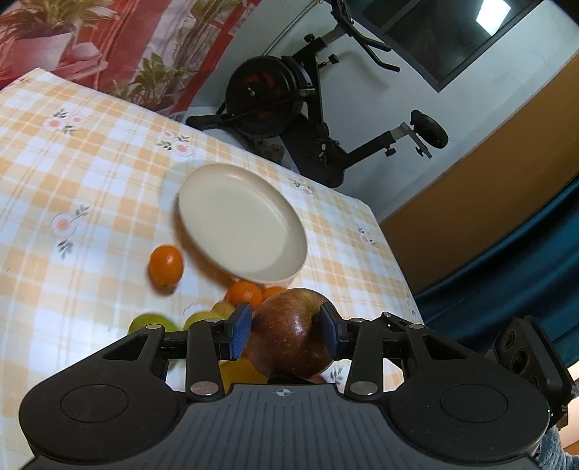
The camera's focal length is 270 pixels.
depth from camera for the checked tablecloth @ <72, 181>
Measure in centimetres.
Approximately 23.3cm
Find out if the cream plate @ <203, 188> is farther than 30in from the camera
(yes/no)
No
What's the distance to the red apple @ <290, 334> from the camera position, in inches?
Approximately 5.6in
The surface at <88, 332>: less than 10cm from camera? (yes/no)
No
